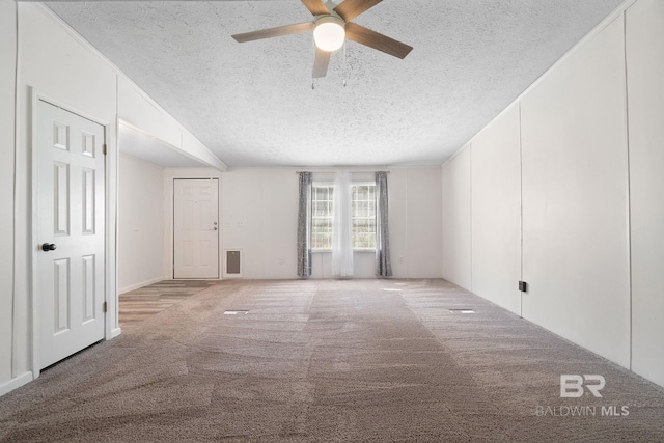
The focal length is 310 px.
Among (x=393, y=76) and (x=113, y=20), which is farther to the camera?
(x=393, y=76)

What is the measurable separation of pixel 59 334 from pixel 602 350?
4213mm

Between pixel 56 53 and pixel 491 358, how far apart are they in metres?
4.06

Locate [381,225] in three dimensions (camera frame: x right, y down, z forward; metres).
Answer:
(1.04, 0.09, 6.58)

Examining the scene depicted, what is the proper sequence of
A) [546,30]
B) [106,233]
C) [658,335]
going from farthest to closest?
[106,233]
[546,30]
[658,335]

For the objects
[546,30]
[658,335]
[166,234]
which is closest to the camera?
[658,335]

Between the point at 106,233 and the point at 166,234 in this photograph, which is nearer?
the point at 106,233

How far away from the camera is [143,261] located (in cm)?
587

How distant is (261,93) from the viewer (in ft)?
11.0

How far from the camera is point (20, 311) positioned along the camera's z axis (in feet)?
6.87

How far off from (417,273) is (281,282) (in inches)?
113

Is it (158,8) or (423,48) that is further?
(423,48)

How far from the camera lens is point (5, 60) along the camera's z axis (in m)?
2.00

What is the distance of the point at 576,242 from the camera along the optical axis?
2729mm

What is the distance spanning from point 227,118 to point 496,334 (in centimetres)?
396

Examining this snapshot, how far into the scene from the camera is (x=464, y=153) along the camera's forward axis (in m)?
5.38

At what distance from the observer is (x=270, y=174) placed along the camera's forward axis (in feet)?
22.2

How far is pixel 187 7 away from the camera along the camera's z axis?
6.93ft

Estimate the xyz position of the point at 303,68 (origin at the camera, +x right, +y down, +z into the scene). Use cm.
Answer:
(-26, -141, 289)

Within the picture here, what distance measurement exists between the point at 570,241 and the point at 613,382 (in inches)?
47.4

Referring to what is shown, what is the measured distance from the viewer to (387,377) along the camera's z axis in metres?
2.16

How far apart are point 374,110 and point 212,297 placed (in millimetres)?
3618

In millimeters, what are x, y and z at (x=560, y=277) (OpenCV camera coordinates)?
(2143, 525, 2930)
